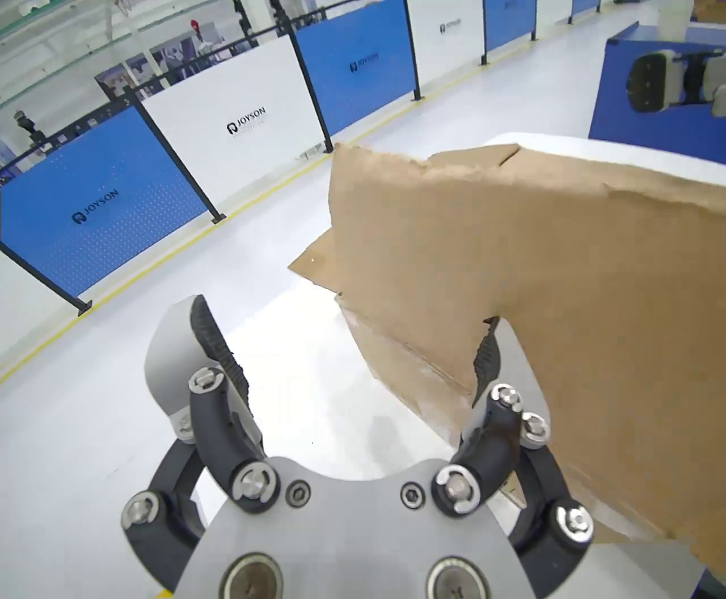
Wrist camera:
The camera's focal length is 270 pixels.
the spot at pixel <75, 244> depth (from camera) = 7 feet
lens-to-spot at pixel <349, 70> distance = 9 feet
nearer of the spot at pixel <163, 437> and the spot at pixel <263, 362> = The spot at pixel <263, 362>
the spot at pixel <160, 92>/the spot at pixel <493, 141> closer to camera = The spot at pixel <493, 141>
camera range to the spot at pixel <402, 113> = 10 feet
